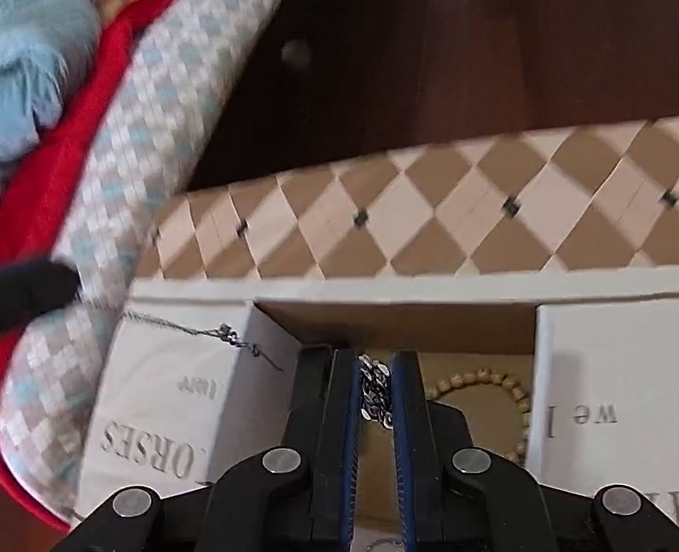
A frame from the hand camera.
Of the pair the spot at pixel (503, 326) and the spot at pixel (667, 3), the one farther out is the spot at pixel (667, 3).
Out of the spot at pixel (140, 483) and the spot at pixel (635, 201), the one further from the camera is the spot at pixel (140, 483).
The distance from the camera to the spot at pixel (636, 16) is 37.2 inches.
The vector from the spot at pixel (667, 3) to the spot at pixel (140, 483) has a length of 58.2 inches.
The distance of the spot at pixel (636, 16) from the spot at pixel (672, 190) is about 40.5 inches.
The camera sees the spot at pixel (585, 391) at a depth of 10.2 inches.
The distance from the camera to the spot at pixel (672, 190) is 11.3 inches.
